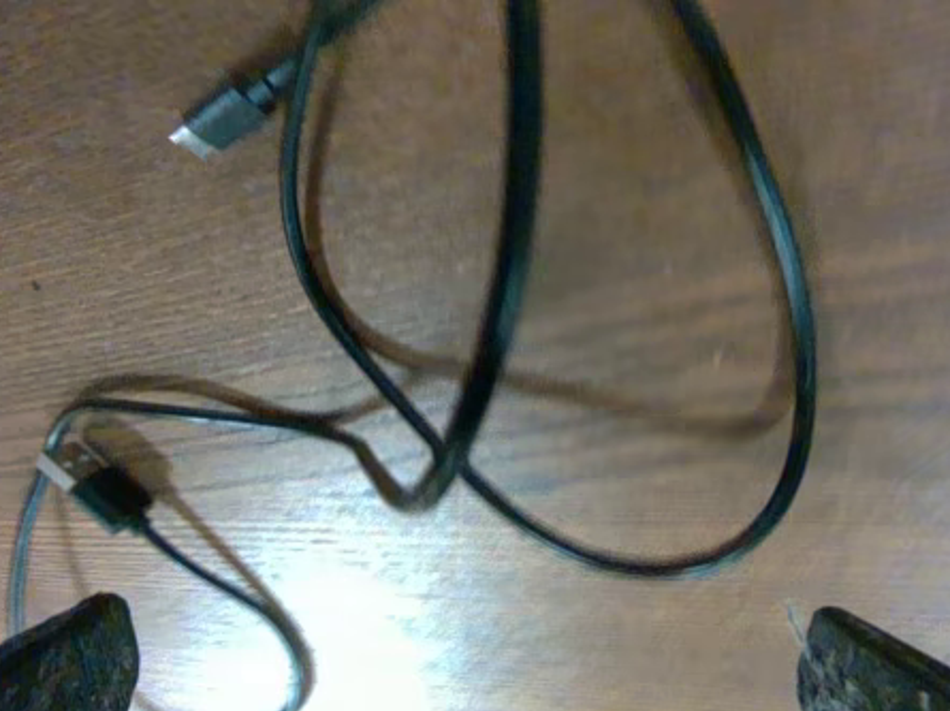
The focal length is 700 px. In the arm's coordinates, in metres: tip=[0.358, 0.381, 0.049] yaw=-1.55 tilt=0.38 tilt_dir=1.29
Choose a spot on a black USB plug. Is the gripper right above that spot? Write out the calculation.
Black USB plug: at (235, 107)
Spot straight below the gripper: (570, 471)
Error right in the image ≈ -0.071 m
Error up in the image ≈ 0.071 m
Image right, in the arm's axes = (cos(yaw), sin(yaw)) = (cos(-1.55), sin(-1.55)) = (0.021, -1.000)
Image up, in the arm's axes = (-sin(yaw), cos(yaw)) = (1.000, 0.021)
Move = error right × image right + error up × image up = -0.071 × (0.021, -1.000) + 0.071 × (1.000, 0.021) = (0.070, 0.072) m
New position = tip + move = (0.358, 0.381) + (0.070, 0.072) = (0.428, 0.453) m
Length of the move = √(0.070² + 0.072²) = 0.100 m
Lined up (within 0.02 m)? 0.100 ≥ 0.02, so no
